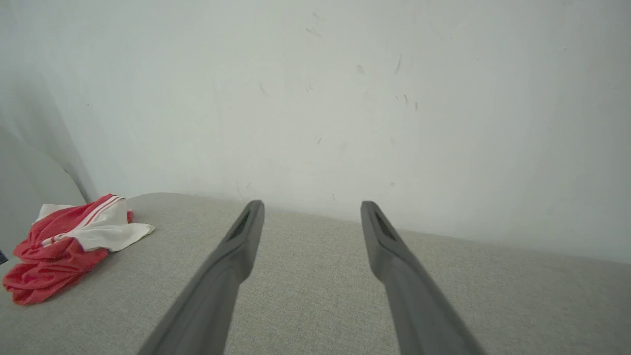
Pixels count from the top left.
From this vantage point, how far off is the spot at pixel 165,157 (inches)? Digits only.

27.4

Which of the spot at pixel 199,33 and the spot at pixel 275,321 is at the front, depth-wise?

spot at pixel 275,321

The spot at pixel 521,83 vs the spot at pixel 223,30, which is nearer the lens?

spot at pixel 521,83

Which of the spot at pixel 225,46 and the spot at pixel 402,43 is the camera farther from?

spot at pixel 225,46

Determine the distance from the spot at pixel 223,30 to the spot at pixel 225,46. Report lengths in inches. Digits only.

1.1

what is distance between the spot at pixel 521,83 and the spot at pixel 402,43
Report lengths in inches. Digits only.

7.0

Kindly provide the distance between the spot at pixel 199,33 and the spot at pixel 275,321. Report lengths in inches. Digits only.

21.1

